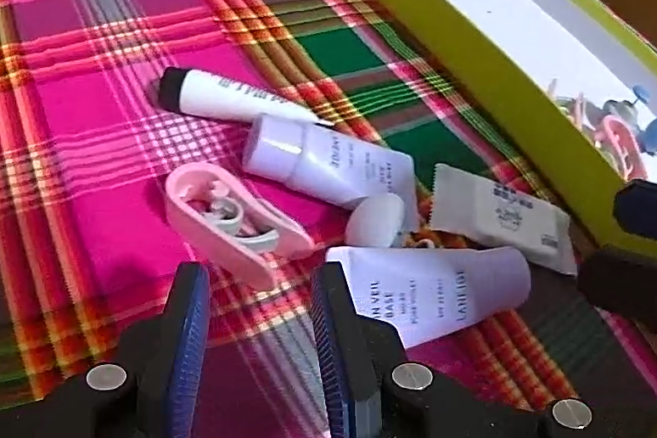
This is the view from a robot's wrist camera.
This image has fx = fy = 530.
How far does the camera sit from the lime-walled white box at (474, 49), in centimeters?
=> I'd estimate 24.4 centimeters.
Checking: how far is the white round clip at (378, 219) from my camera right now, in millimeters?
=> Approximately 165 millimeters.
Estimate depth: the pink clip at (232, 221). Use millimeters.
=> It's about 165 millimeters away.
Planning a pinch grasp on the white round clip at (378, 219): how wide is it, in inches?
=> The white round clip at (378, 219): about 0.7 inches.
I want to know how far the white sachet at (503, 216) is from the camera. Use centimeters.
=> Roughly 19.3 centimeters.
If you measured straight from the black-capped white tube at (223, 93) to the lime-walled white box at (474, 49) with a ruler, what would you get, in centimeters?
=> approx 13.0 centimeters
